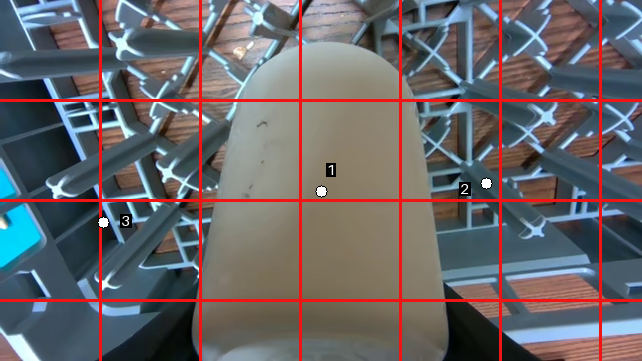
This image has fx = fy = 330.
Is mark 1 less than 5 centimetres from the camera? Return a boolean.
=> False
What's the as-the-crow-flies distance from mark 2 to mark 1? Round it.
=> 15 centimetres
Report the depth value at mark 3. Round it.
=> 24 centimetres
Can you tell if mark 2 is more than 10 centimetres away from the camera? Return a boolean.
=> True
